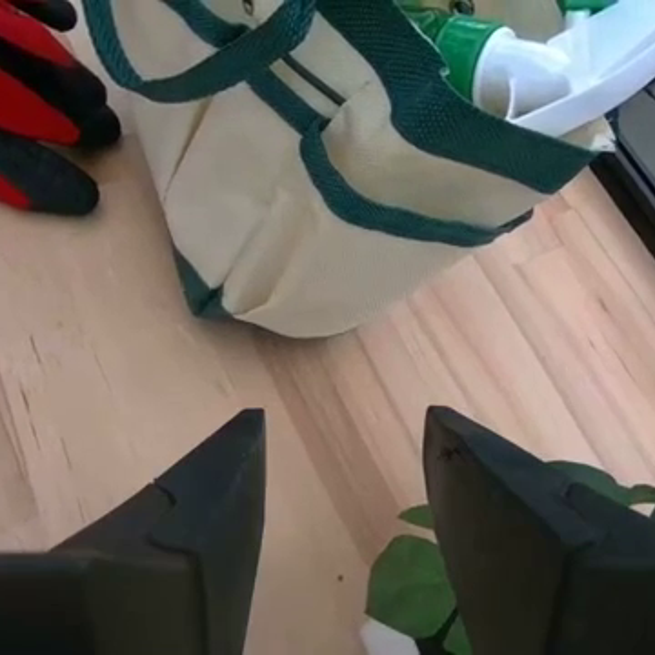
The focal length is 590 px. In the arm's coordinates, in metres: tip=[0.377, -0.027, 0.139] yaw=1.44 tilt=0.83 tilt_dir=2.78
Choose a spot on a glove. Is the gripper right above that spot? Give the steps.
Glove: at (0, 93)
Where the gripper would land: (229, 529)
Error right in the picture ≈ -0.113 m
Error up in the picture ≈ 0.167 m
Picture right, in the arm's axes = (cos(yaw), sin(yaw)) = (cos(1.44), sin(1.44)) = (0.130, 0.991)
Picture up, in the arm's axes = (-sin(yaw), cos(yaw)) = (-0.991, 0.130)
Move = error right × picture right + error up × picture up = -0.113 × (0.130, 0.991) + 0.167 × (-0.991, 0.130) = (-0.180, -0.090) m
Target = tip + move = (0.377, -0.027) + (-0.180, -0.090) = (0.197, -0.117) m
Length of the move = √((-0.180)² + (-0.090)²) = 0.201 m
Lined up (within 0.02 m)? 0.201 ≥ 0.02, so no
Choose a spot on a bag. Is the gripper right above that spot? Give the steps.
Bag: at (341, 175)
Where the gripper would land: (229, 529)
Error right in the picture ≈ 0.015 m
Error up in the picture ≈ 0.096 m
Picture right, in the arm's axes = (cos(yaw), sin(yaw)) = (cos(1.44), sin(1.44)) = (0.130, 0.991)
Picture up, in the arm's axes = (-sin(yaw), cos(yaw)) = (-0.991, 0.130)
Move = error right × picture right + error up × picture up = 0.015 × (0.130, 0.991) + 0.096 × (-0.991, 0.130) = (-0.093, 0.027) m
Target = tip + move = (0.377, -0.027) + (-0.093, 0.027) = (0.284, 0.000) m
Length of the move = √((-0.093)² + 0.027²) = 0.097 m
Lined up (within 0.02 m)? 0.097 ≥ 0.02, so no
